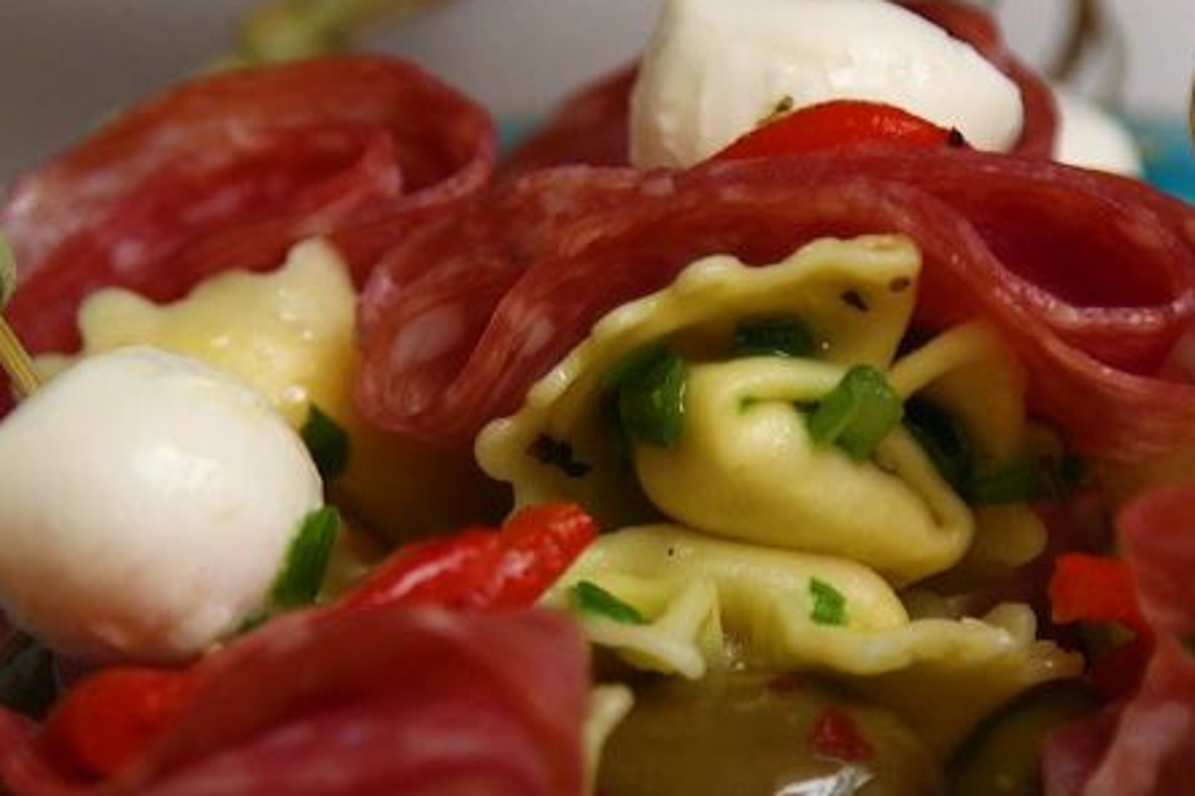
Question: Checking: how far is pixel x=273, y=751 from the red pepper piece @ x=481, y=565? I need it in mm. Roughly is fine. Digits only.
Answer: 22

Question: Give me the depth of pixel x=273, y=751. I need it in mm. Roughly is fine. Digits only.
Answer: 182

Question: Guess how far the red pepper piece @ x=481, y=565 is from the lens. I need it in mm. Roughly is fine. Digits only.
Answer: 200

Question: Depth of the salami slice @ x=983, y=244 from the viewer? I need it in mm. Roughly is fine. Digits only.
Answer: 212

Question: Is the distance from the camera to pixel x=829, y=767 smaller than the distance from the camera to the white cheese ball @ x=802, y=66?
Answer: yes

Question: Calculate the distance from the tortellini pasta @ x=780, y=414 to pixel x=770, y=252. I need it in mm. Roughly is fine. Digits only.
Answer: 11

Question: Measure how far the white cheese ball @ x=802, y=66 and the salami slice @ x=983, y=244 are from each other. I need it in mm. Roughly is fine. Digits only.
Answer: 23

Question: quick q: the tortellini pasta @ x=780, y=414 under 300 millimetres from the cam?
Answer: yes

